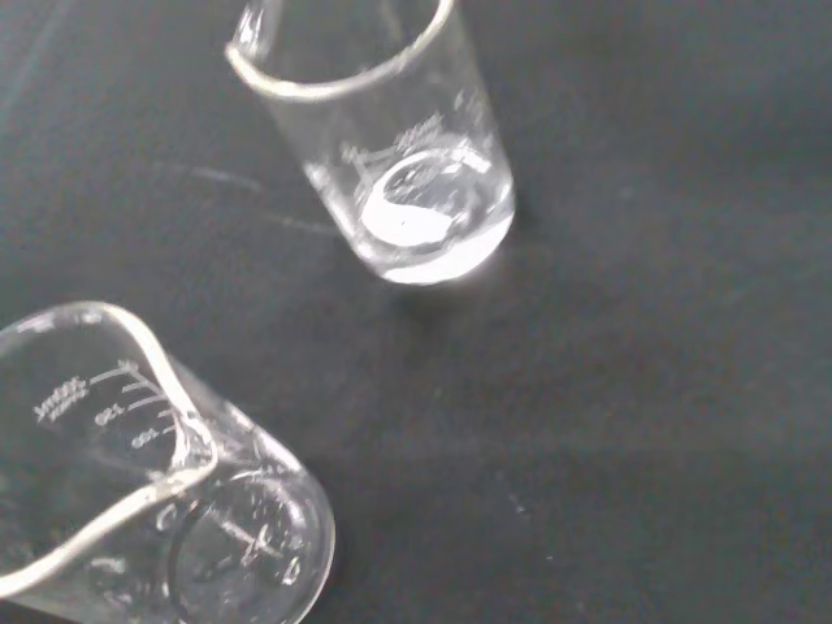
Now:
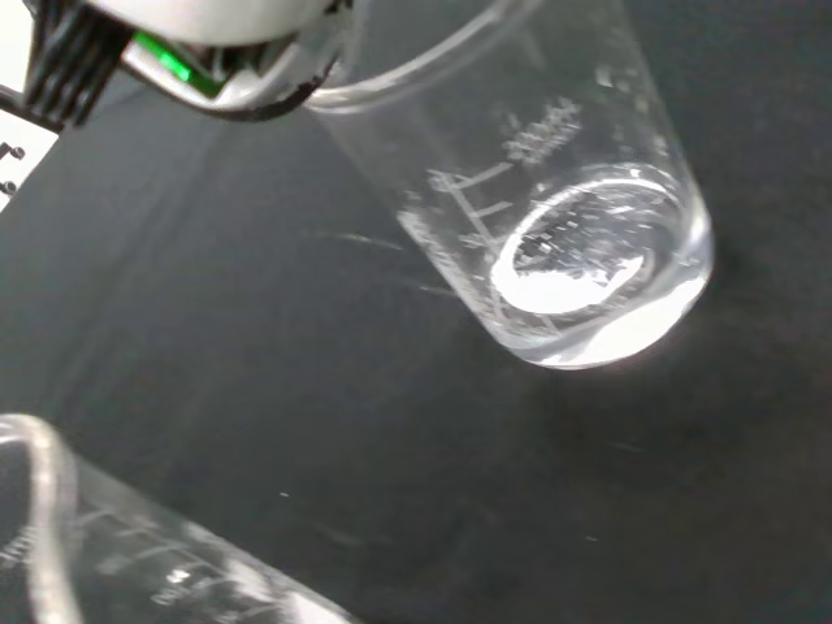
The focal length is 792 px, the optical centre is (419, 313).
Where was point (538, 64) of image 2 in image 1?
[420, 80]
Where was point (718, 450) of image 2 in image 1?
[513, 334]
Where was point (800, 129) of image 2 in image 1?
[561, 123]
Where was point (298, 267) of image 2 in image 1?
[161, 197]
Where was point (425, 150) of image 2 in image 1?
[341, 130]
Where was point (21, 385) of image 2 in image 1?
out of view
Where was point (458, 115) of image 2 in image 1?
[368, 110]
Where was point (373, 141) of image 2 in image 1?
[305, 121]
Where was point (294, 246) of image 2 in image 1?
[153, 178]
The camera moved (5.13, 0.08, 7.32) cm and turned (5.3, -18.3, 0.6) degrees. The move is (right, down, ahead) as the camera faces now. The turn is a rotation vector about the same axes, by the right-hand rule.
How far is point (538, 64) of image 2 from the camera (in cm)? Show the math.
Same point in image 1: (420, 80)
Lens distortion: small
Corrected for the turn = (420, 80) rotated by (-5.3, 18.3, -0.6) degrees = (677, 147)
Shift in x = 677 - 538 = 139 px
Pixels from centre = 677 - 419 = 258 px
Depth = (focal length * move right - pixels from centre * move ahead) / shift = (792 * 5.13 - 258 * 7.32) / 139 = (4062.96 - 1888.56) / 139 = 2174.4 / 139 = 15.6 cm
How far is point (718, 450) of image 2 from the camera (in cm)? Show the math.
Same point in image 1: (513, 334)
Lens distortion: small
Corrected for the turn = (513, 334) rotated by (-5.3, 18.3, -0.6) degrees = (792, 411)
Shift in x = 792 - 718 = 74 px
Pixels from centre = 792 - 419 = 373 px
Depth = (focal length * move right - pixels from centre * move ahead) / shift = (792 * 5.13 - 373 * 7.32) / 74 = (4062.96 - 2730.36) / 74 = 1332.6 / 74 = 18.0 cm
